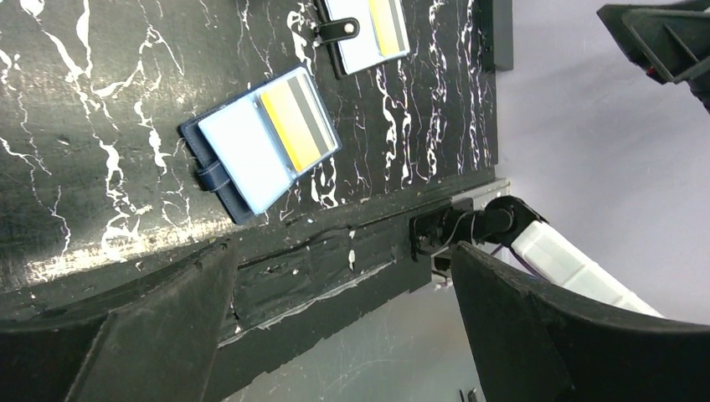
hey which is further back, point <155, 152> or point <277, 22>
A. point <277, 22> B. point <155, 152>
Answer:
A
hey which is further back, point <408, 52> or point <341, 48>
A. point <408, 52> B. point <341, 48>
Answer:
A
hey which is further back, point <378, 266> or point <98, 147>
A. point <378, 266> B. point <98, 147>
Answer:
A
i need the depth for point <416, 387>
A. 59.2 cm B. 129.8 cm
Answer:
A
